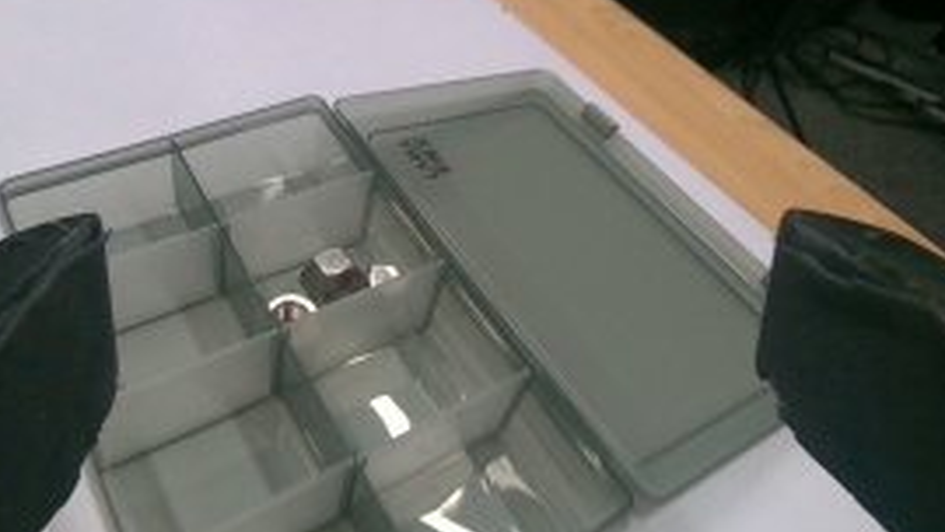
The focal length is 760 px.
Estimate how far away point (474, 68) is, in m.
0.412
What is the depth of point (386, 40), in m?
0.420
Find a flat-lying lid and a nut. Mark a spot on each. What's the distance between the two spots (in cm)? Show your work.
Flat-lying lid: pixel (617, 278), depth ≈ 31.3 cm
Nut: pixel (334, 278), depth ≈ 29.1 cm
Offset across the image ≈ 11.6 cm
Depth offset = 31.3 - 29.1 = 2.2 cm
Total distance = √(offset across the image² + depth offset²) = √(11.6² + 2.2²) = 11.8 cm
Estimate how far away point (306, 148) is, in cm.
33.3
